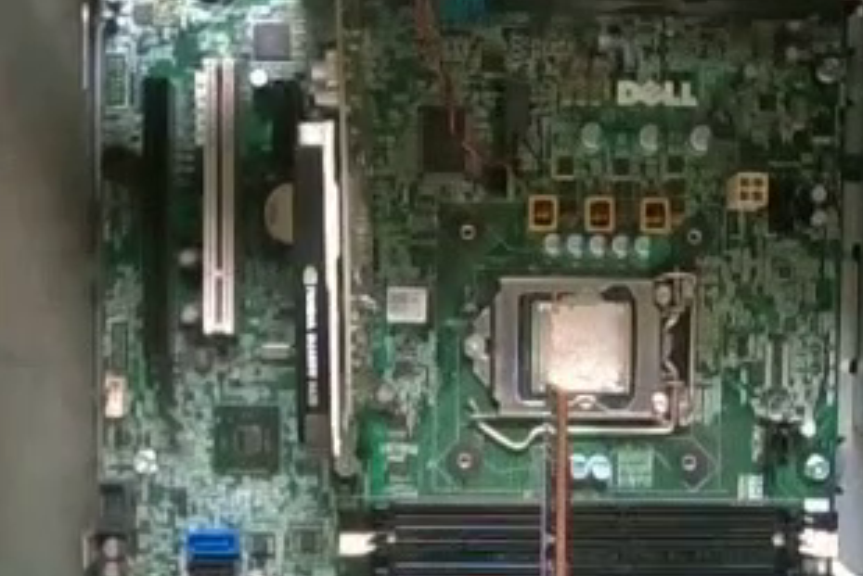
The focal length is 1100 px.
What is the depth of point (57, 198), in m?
0.327
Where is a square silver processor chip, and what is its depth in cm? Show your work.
Pixel: (583, 340)
Endpoints: (579, 394), (583, 296)
Size in pixels = √((583 - 579)² + (394 - 296)²) = 98 px
True size ≈ 3.2 cm
Depth = focal length · true size / size in pixels = 1100 · 3.2 / 98 = 35.9 cm
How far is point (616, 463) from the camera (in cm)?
36.9
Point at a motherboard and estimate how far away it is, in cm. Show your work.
Pixel: (391, 237)
Endpoints: (101, 326), (836, 344)
Size in pixels = √((836 - 101)² + (344 - 326)²) = 735 px
True size ≈ 24.4 cm
Depth = focal length · true size / size in pixels = 1100 · 24.4 / 735 = 36.5 cm
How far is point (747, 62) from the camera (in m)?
0.360
